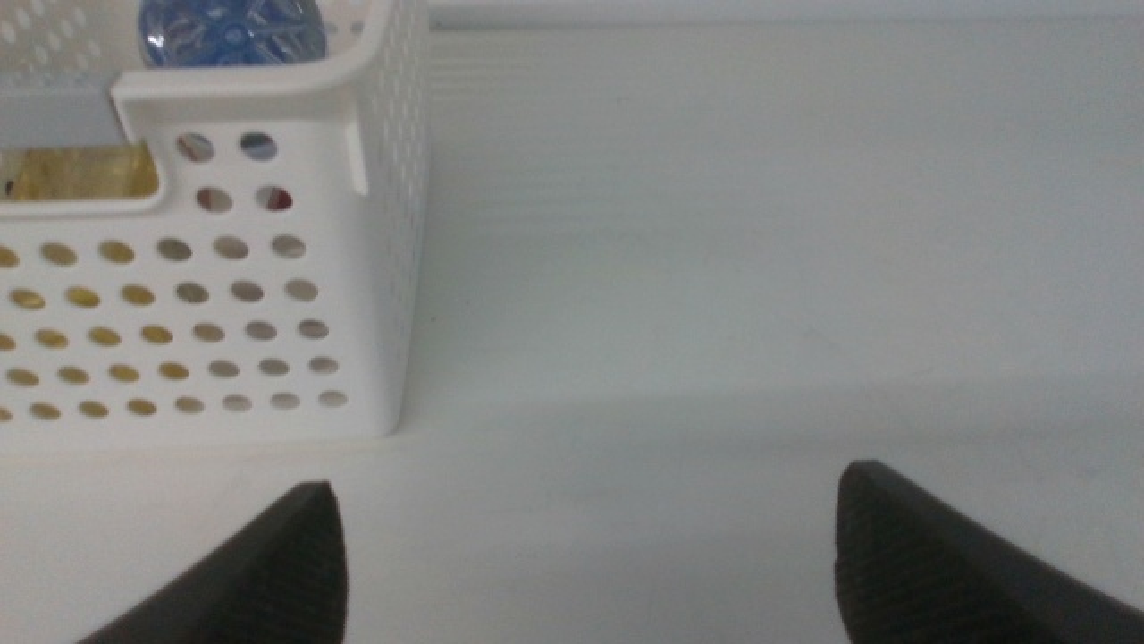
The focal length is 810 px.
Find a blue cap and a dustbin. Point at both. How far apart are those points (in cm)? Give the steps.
Blue cap: pixel (227, 27), depth ~ 29.2 cm
Dustbin: pixel (269, 322), depth ~ 23.9 cm
Offset in the image plane ~ 11.1 cm
Depth offset = 29.2 - 23.9 = 5.3 cm
Distance = sqrt(offset in the image plane**2 + depth offset**2) = sqrt(11.1**2 + 5.3**2) = 12.3 cm
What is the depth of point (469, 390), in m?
0.30
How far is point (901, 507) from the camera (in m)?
0.10
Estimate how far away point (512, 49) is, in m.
0.56
